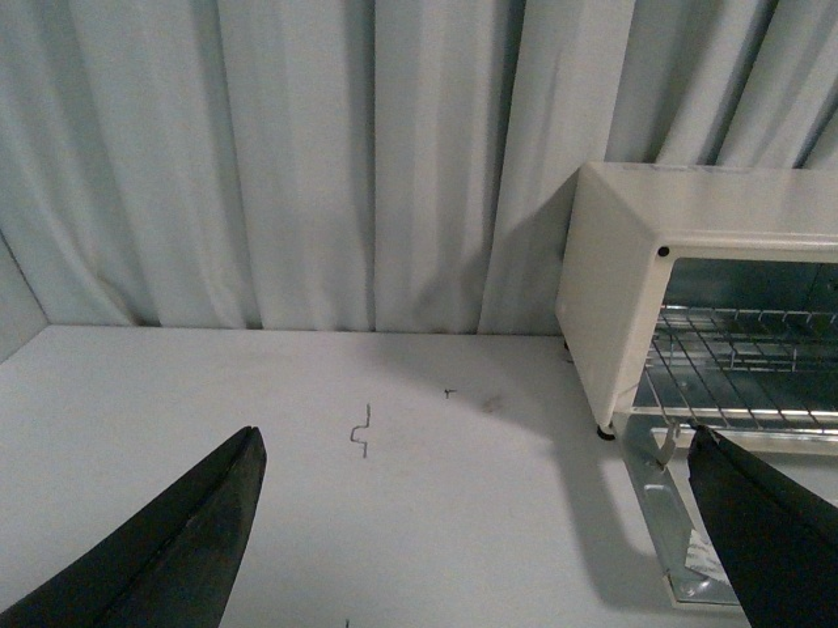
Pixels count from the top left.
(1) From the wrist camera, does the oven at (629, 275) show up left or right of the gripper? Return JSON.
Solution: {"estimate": "right"}
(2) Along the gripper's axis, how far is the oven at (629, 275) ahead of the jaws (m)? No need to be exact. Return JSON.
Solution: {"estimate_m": 0.28}
